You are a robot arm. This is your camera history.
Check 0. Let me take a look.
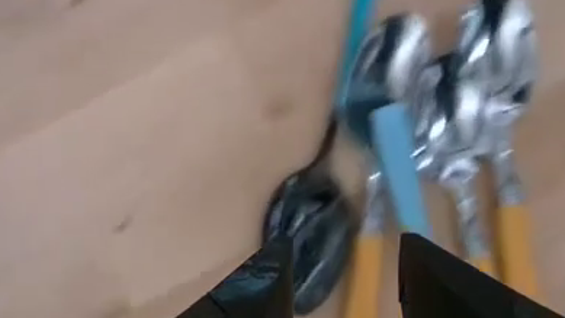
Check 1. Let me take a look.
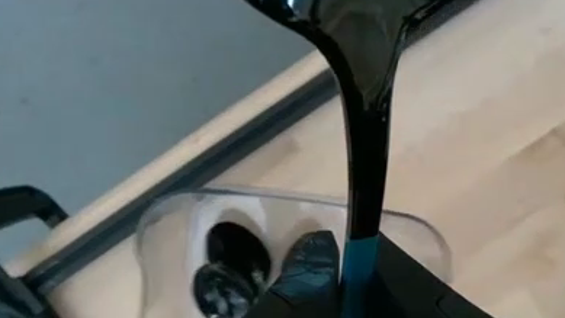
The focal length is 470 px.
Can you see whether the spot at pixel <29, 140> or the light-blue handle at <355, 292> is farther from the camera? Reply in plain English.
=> Between the spot at pixel <29, 140> and the light-blue handle at <355, 292>, the object deeper in the scene is the spot at pixel <29, 140>.
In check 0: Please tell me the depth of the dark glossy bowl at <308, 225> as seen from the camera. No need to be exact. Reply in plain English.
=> The dark glossy bowl at <308, 225> sits 21cm from the camera.
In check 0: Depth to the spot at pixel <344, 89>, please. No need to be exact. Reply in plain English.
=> The camera is separated from the spot at pixel <344, 89> by 21cm.
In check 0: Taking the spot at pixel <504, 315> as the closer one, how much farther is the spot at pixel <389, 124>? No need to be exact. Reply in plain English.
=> The distance from the camera to the spot at pixel <389, 124> minus the distance to the spot at pixel <504, 315> comes out to 14cm.
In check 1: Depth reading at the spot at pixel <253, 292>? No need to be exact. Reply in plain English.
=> Along the camera's viewing axis, the spot at pixel <253, 292> is 33cm out.
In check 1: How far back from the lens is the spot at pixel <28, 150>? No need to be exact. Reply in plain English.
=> The distance between the lens and the spot at pixel <28, 150> is 117cm.
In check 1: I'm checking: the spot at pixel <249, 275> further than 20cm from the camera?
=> yes
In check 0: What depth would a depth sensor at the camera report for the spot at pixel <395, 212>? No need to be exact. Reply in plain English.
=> The z-distance from the camera to the spot at pixel <395, 212> is 22cm.
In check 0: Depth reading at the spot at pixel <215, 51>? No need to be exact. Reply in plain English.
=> From the lens, the spot at pixel <215, 51> is about 21cm away.
